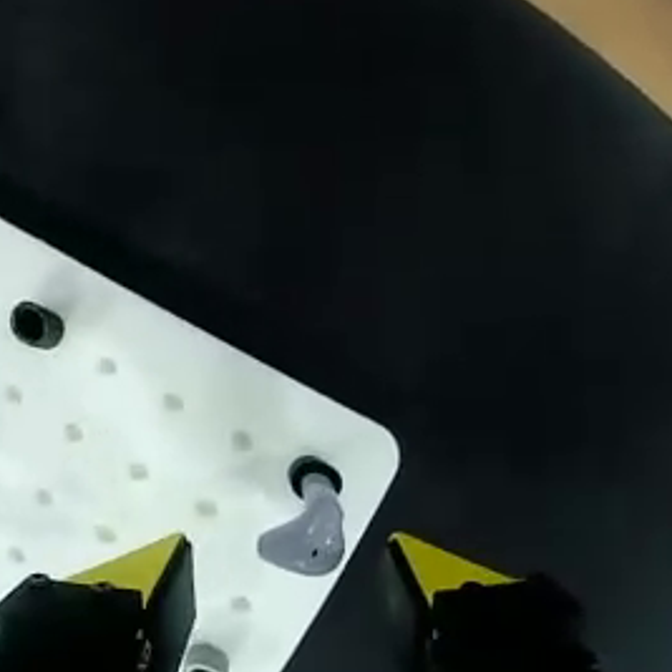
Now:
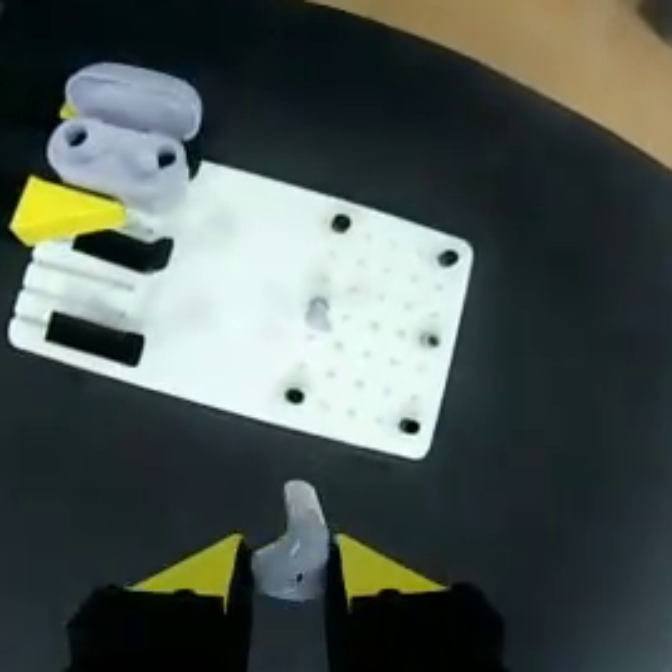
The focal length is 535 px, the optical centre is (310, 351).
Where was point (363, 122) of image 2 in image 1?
[212, 73]
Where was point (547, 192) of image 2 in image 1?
[632, 319]
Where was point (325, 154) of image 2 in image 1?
[91, 140]
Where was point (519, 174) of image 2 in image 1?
[579, 265]
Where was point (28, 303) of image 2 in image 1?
out of view
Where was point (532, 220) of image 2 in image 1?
[583, 384]
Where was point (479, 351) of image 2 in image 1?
out of view
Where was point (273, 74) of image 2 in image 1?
out of view
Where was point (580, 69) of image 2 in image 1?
hidden
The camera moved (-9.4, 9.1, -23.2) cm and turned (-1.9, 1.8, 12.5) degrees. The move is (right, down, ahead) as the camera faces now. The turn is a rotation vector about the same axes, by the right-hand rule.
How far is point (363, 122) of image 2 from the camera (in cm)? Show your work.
Match in image 1: (212, 73)
Lens distortion: too large to triangulate
Depth ≈ 37.6 cm
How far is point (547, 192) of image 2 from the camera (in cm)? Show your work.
Match in image 1: (632, 319)
Lens distortion: too large to triangulate
Depth ≈ 39.4 cm
